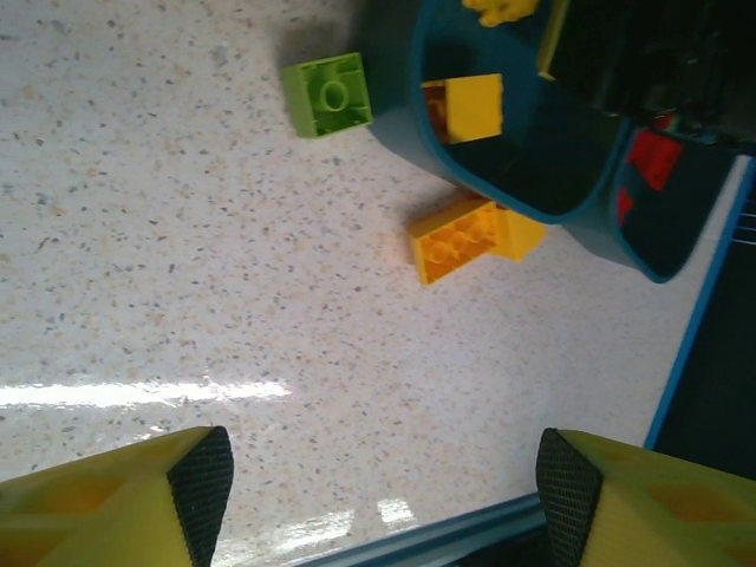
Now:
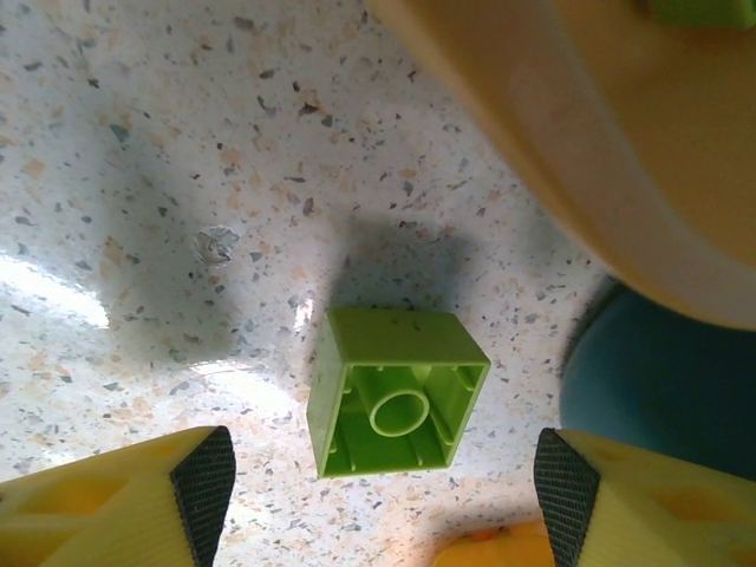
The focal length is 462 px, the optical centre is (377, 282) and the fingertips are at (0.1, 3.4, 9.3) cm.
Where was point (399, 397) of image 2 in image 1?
[332, 84]
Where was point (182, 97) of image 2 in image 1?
out of view
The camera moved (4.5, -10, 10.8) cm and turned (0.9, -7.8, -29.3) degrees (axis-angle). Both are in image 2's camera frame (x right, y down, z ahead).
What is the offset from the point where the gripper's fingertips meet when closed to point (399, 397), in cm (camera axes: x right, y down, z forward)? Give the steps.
In image 1: (332, 84)
Lens distortion: small
Corrected for the turn = (332, 84) rotated by (-0.9, 7.8, 29.3) degrees = (494, 109)
Shift in y = 109 - 397 = -288 px
Pixels from centre = 109 - 282 = -173 px
Depth = (focal length × move down - pixels from centre × move ahead) / shift = (462 × (-10) - (-173) × 10.8) / (-288) = (-4620 - (-1868.4)) / (-288) = -2751.6 / (-288) = 9.6 cm
Right of the camera = (x - centre x) × depth / focal length = (399 - 377) × 9.6 / 462 = 0.5 cm
Down from the camera = (y - centre y) × depth / focal length = (397 - 282) × 9.6 / 462 = 2.4 cm
From the fingertips = (right, down, depth) - fingertips = (0.5, 2.4, 9.6) - (0.1, 3.4, 9.3) = (0.4, -1.0, 0.3) cm
Between the fingers? maybe
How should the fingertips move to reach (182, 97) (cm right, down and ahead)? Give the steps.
In image 1: out of view, so can't triangulate
Estimated depth ≈ 7.7 cm
Right of the camera = (x - centre x) × depth / focal length = (182 - 377) × 7.7 / 462 = -3.2 cm
Down from the camera = (y - centre y) × depth / focal length = (97 - 282) × 7.7 / 462 = -3.1 cm
From the fingertips = (right, down, depth) - fingertips = (-3.2, -3.1, 7.7) - (0.1, 3.4, 9.3) = (-3.3, -6.5, -1.6) cm
Between the fingers? no
